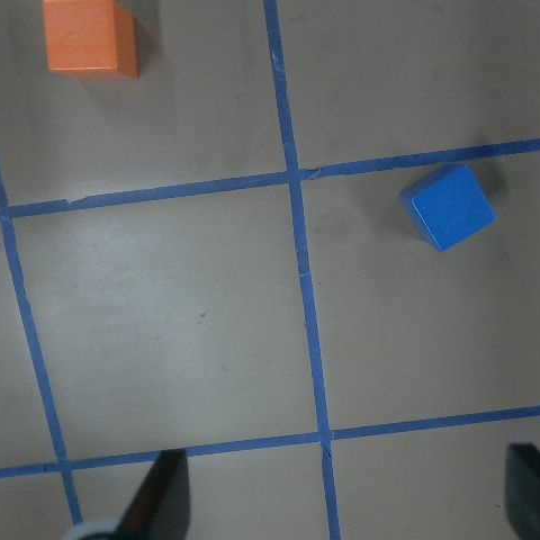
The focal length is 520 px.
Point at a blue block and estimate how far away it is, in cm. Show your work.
Position in the image: (449, 207)
Edges: (430, 174), (466, 238)
Span in pixels = √((466 - 430)² + (238 - 174)²) = 73 px
Real span ≈ 5.7 cm
Depth = focal length · real span / span in pixels = 520 · 5.7 / 73 = 40.6 cm
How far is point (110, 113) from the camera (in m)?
0.424
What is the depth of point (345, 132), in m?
0.428
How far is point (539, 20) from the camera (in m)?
0.412
